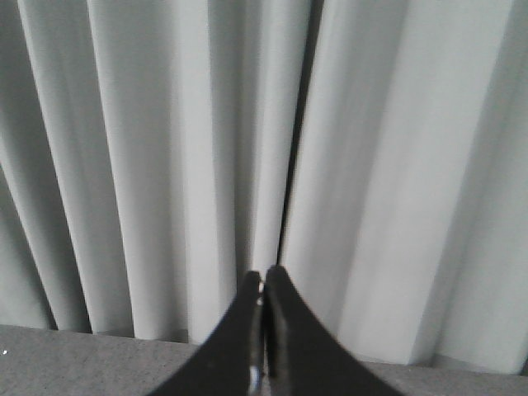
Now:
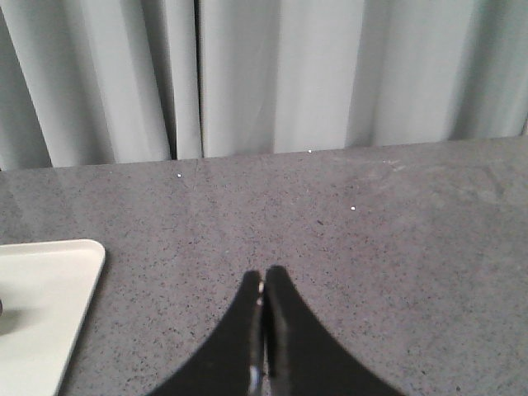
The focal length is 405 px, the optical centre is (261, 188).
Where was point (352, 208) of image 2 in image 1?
out of view
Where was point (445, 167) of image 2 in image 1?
out of view
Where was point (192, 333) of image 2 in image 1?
out of view
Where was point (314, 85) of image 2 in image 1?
[383, 305]
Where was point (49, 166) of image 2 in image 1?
[132, 326]
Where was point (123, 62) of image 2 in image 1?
[211, 271]
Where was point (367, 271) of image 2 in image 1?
out of view
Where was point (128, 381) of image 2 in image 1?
out of view
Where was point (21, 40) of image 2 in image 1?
[131, 246]
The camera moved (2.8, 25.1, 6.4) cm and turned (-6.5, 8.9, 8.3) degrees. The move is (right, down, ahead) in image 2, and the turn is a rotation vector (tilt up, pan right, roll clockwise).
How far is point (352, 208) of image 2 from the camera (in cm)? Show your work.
In image 1: out of view, so can't triangulate
Depth: about 53.8 cm
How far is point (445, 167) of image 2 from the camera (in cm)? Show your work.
In image 1: out of view, so can't triangulate
Depth: about 61.5 cm
